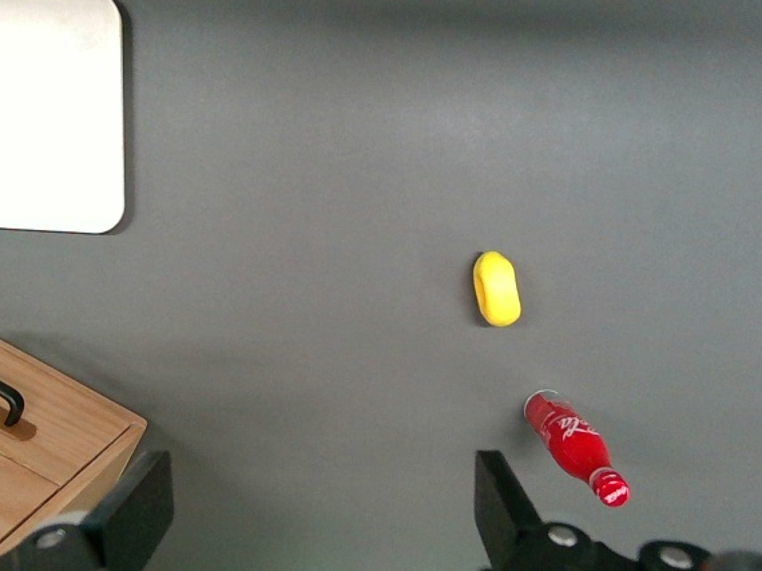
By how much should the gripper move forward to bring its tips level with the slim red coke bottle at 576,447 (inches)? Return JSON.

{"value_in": 13}

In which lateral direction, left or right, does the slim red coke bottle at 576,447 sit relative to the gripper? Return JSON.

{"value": "right"}

